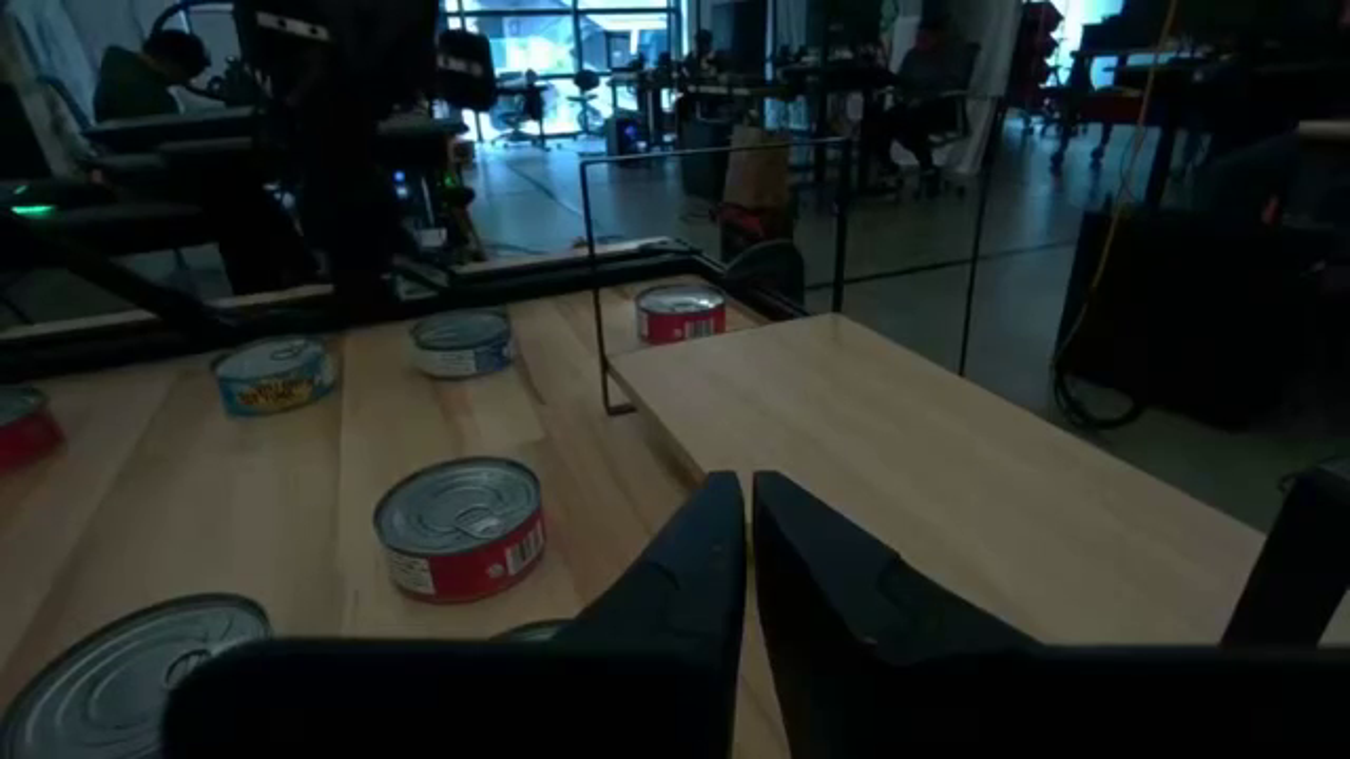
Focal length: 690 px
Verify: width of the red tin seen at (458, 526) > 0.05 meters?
Yes.
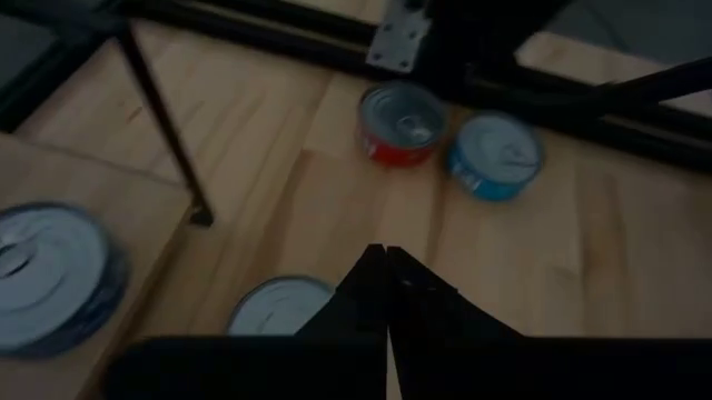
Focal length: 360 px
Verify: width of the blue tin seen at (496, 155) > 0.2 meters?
No.
